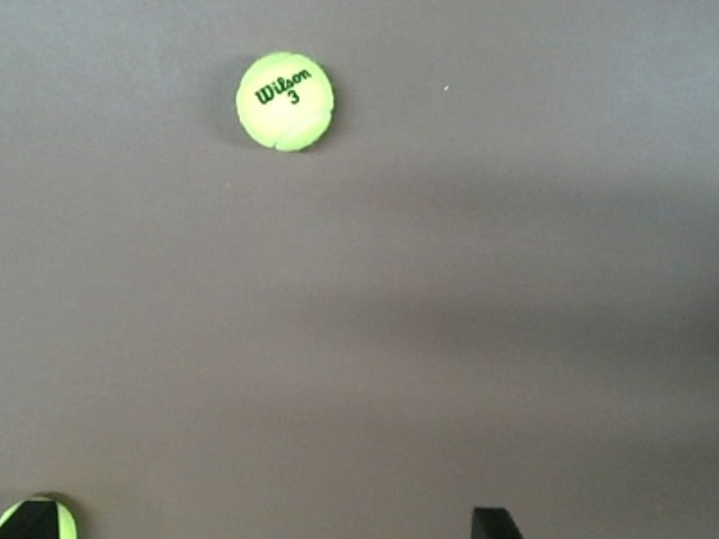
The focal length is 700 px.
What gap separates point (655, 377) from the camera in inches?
24.10

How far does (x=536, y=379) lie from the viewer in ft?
1.983

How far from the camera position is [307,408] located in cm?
59.6

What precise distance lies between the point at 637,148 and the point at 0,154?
0.499 m

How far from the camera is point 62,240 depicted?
547mm

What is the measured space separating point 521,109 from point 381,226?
5.53 inches

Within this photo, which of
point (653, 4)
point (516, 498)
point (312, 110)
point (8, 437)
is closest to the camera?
point (312, 110)

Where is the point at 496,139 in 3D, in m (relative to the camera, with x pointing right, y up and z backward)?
(0.106, 0.101, -0.554)

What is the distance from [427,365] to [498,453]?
0.347 ft

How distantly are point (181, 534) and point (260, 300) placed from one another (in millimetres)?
234

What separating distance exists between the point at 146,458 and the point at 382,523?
219 millimetres

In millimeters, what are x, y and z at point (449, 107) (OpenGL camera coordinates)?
(68, 124, -546)

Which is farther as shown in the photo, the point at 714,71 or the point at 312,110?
the point at 714,71

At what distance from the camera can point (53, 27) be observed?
0.510 metres

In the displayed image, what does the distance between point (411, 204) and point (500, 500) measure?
28.0 cm

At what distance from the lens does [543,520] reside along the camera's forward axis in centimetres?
63.8

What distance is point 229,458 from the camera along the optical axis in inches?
23.73

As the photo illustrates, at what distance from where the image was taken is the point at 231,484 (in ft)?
1.996

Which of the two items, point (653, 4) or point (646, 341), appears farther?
point (646, 341)

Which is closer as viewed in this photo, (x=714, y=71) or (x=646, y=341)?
(x=714, y=71)

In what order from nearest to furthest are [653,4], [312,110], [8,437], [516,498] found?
1. [312,110]
2. [653,4]
3. [8,437]
4. [516,498]

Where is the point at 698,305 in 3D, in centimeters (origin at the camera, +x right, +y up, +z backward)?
(28.1, -3.0, -59.9)

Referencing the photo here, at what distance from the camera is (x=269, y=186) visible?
1.803 feet
